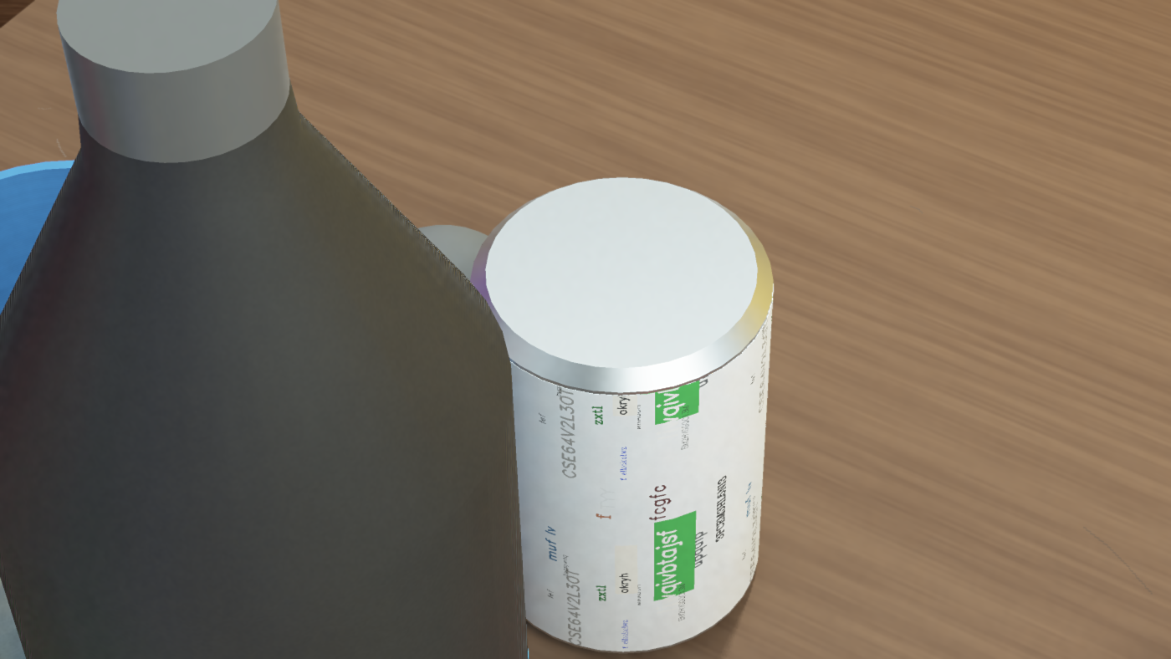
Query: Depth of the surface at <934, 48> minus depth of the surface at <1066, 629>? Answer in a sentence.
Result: The depth of the surface at <934, 48> minus the depth of the surface at <1066, 629> comes out to 17.1 cm.
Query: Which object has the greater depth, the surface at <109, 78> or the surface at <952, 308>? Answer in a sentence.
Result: Comparing the surface at <109, 78> with the surface at <952, 308>, the object at greater depth is the surface at <952, 308>.
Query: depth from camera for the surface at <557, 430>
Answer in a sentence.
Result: The range from the camera to the surface at <557, 430> is 56.2 cm.
